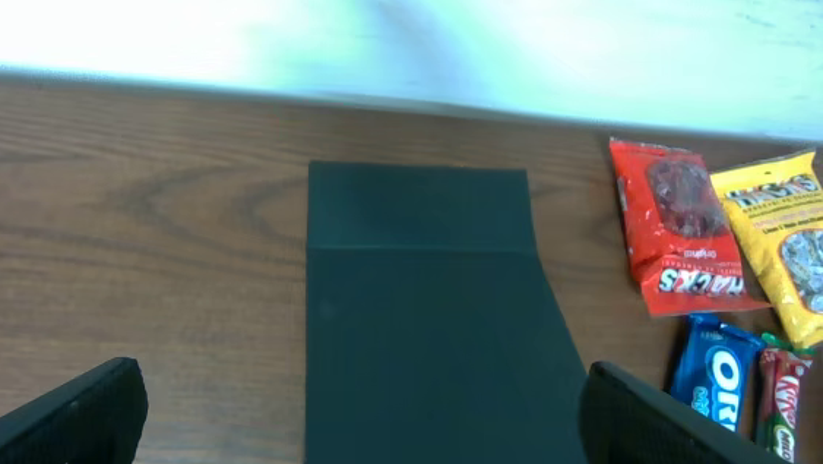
A hand reaching in from which edge of the photo is more likely to knock the red snack packet at (684, 258), right or left? -> Right
If the red snack packet at (684, 258) slid sideways at a constant speed, which way, right or left, would get it out of the photo sooner? -> Right
